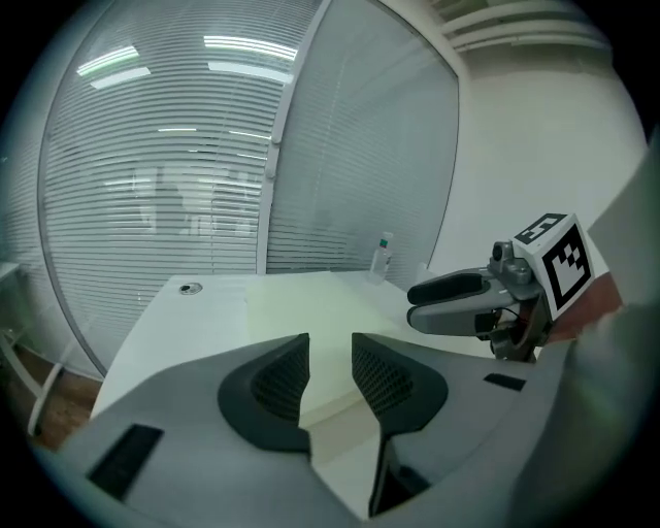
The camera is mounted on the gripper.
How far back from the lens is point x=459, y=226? 90.3 centimetres
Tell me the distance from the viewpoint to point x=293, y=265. 59.8 centimetres
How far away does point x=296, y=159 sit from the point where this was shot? 46.0 centimetres
